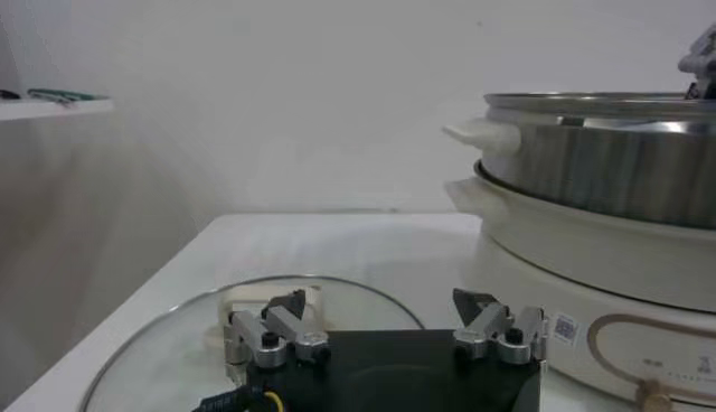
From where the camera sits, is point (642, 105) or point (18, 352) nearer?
point (642, 105)

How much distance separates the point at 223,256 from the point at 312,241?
13.2 centimetres

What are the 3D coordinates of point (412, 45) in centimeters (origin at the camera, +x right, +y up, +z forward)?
(8.3, 26.9, 60.2)

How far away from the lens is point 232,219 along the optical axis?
659 millimetres

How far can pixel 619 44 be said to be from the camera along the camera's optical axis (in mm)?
595

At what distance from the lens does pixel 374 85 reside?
62.3cm

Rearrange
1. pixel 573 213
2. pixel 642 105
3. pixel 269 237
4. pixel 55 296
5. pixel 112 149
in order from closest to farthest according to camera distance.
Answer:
pixel 642 105
pixel 573 213
pixel 269 237
pixel 112 149
pixel 55 296

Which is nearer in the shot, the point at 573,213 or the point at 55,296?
the point at 573,213

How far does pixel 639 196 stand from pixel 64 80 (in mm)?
821

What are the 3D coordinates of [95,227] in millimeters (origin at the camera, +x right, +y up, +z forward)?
(-522, -36, 714)

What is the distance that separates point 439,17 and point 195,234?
0.589m

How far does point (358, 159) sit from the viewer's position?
66.5cm

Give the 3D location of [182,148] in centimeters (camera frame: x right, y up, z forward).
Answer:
(-32.3, 11.0, 66.2)

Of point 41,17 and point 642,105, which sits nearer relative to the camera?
point 642,105

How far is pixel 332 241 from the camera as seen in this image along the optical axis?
1.870 ft

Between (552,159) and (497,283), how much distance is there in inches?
5.04

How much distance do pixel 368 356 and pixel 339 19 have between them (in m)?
0.569

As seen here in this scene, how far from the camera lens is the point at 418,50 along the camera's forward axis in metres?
0.604

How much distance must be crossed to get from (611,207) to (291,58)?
52.8 centimetres

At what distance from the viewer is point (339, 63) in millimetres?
612

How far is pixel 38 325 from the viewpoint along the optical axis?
0.788 meters

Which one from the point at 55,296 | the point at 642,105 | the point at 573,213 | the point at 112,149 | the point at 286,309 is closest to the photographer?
the point at 286,309

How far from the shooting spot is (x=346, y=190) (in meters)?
0.685
